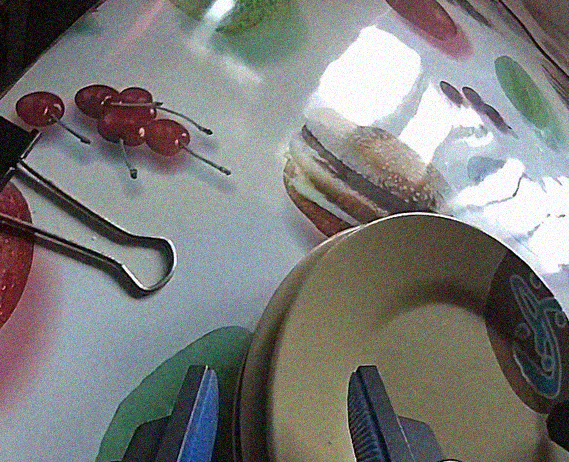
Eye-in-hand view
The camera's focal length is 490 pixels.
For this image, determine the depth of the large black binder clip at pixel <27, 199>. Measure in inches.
5.8 in
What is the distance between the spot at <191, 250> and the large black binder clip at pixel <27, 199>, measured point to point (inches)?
2.4 in
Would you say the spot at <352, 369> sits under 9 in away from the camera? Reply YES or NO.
YES
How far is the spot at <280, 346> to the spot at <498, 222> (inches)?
7.4 in
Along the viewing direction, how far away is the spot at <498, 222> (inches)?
10.2 in
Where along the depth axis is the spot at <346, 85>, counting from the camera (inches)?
10.0 in
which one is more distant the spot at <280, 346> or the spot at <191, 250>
the spot at <191, 250>
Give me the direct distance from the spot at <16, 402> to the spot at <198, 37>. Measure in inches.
7.0 in
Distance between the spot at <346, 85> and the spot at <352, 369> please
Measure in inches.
6.6 in
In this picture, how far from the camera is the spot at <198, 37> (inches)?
8.7 in
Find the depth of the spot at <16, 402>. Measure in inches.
4.6 in
